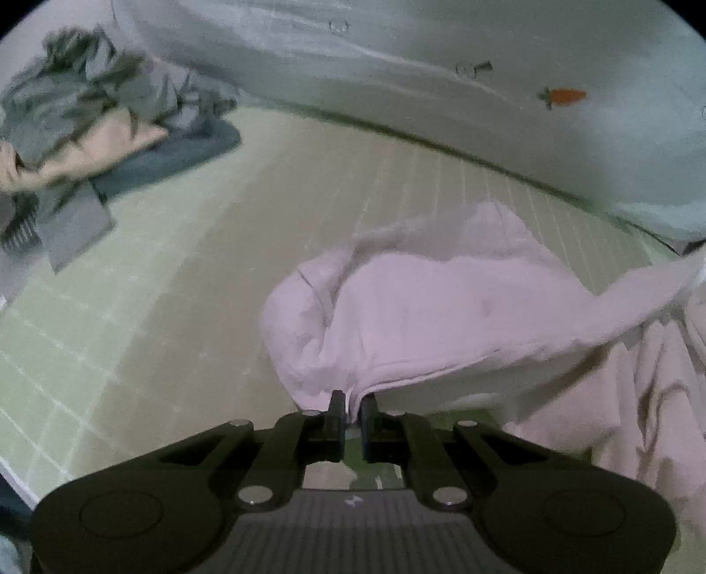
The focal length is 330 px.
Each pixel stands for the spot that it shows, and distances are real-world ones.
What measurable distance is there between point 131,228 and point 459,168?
1.472 ft

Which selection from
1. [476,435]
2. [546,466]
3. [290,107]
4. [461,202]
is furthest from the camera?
[290,107]

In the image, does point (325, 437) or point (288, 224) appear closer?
point (325, 437)

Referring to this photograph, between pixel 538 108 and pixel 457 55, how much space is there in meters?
0.133

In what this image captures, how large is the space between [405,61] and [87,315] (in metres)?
0.488

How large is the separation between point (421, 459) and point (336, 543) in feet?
0.106

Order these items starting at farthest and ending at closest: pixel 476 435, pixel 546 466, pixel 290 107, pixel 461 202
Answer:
1. pixel 290 107
2. pixel 461 202
3. pixel 476 435
4. pixel 546 466

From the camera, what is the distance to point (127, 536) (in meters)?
0.037

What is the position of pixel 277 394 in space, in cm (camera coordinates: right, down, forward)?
(-5.5, 5.5, 21.7)

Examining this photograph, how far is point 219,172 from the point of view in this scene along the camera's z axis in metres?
0.364

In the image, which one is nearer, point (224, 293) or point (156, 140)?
point (224, 293)

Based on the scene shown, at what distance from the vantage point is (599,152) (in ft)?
1.168

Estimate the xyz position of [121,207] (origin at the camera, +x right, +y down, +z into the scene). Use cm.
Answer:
(-29.4, -13.5, 31.2)

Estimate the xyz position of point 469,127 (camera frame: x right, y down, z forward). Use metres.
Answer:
(0.165, -0.277, 0.403)

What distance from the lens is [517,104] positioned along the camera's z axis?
342 millimetres

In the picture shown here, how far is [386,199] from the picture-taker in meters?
0.364

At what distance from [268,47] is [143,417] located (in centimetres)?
53.7

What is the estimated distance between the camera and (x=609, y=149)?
342 millimetres

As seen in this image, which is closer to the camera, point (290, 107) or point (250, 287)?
point (250, 287)

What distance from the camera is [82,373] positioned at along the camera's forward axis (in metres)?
0.197

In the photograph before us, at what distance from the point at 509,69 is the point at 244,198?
38.1cm

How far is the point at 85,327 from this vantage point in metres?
0.221

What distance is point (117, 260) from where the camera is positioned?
267mm
